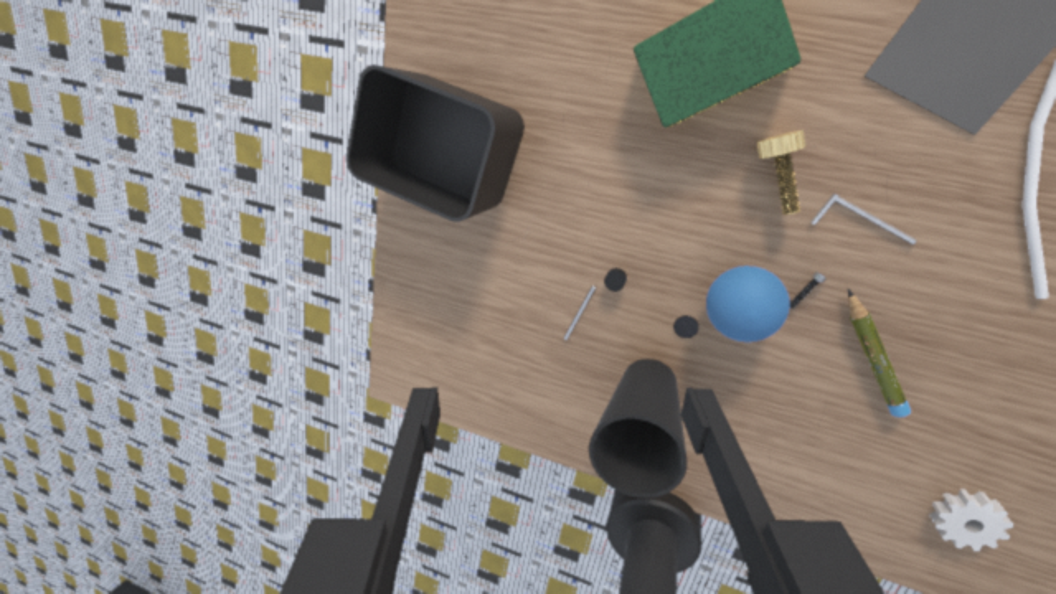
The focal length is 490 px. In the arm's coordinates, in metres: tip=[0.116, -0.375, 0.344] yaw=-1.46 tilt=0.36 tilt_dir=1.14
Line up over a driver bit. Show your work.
Driver bit: at (579, 312)
Spot straight below the gripper: (644, 228)
Gap right in the image ≈ -0.050 m
Gap up in the image ≈ -0.078 m
Image right, in the arm's axes = (cos(yaw), sin(yaw)) = (cos(-1.46), sin(-1.46)) = (0.111, -0.994)
Image up, in the arm's axes = (-sin(yaw), cos(yaw)) = (0.994, 0.111)
Move = gap right × image right + gap up × image up = -0.050 × (0.111, -0.994) + (-0.078) × (0.994, 0.111) = (-0.083, 0.041) m
Target = tip + move = (0.116, -0.375) + (-0.083, 0.041) = (0.033, -0.334) m
Distance to move = √((-0.083)² + 0.041²) = 0.093 m
Lined up already (within 0.02 m)? 0.093 ≥ 0.02, so no
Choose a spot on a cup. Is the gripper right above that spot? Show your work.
Cup: at (639, 443)
Spot straight below the gripper: (644, 228)
Gap right in the image ≈ 0.014 m
Gap up in the image ≈ -0.165 m
Image right, in the arm's axes = (cos(yaw), sin(yaw)) = (cos(-1.46), sin(-1.46)) = (0.111, -0.994)
Image up, in the arm's axes = (-sin(yaw), cos(yaw)) = (0.994, 0.111)
Move = gap right × image right + gap up × image up = 0.014 × (0.111, -0.994) + (-0.165) × (0.994, 0.111) = (-0.162, -0.032) m
Target = tip + move = (0.116, -0.375) + (-0.162, -0.032) = (-0.046, -0.407) m
Distance to move = √((-0.162)² + (-0.032)²) = 0.165 m
Lined up (within 0.02 m)? 0.165 ≥ 0.02, so no
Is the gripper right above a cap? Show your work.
Cap: at (616, 279)
Spot straight below the gripper: (644, 228)
Gap right in the image ≈ -0.019 m
Gap up in the image ≈ -0.041 m
Image right, in the arm's axes = (cos(yaw), sin(yaw)) = (cos(-1.46), sin(-1.46)) = (0.111, -0.994)
Image up, in the arm's axes = (-sin(yaw), cos(yaw)) = (0.994, 0.111)
Move = gap right × image right + gap up × image up = -0.019 × (0.111, -0.994) + (-0.041) × (0.994, 0.111) = (-0.043, 0.014) m
Target = tip + move = (0.116, -0.375) + (-0.043, 0.014) = (0.073, -0.361) m
Distance to move = √((-0.043)² + 0.014²) = 0.045 m
Lined up (within 0.02 m)? 0.045 ≥ 0.02, so no
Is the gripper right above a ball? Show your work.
Ball: at (748, 304)
Spot straight below the gripper: (644, 228)
Gap right in the image ≈ 0.078 m
Gap up in the image ≈ -0.037 m
Image right, in the arm's axes = (cos(yaw), sin(yaw)) = (cos(-1.46), sin(-1.46)) = (0.111, -0.994)
Image up, in the arm's axes = (-sin(yaw), cos(yaw)) = (0.994, 0.111)
Move = gap right × image right + gap up × image up = 0.078 × (0.111, -0.994) + (-0.037) × (0.994, 0.111) = (-0.028, -0.082) m
Target = tip + move = (0.116, -0.375) + (-0.028, -0.082) = (0.088, -0.457) m
Distance to move = √((-0.028)² + (-0.082)²) = 0.087 m
Lined up (within 0.02 m)? 0.087 ≥ 0.02, so no
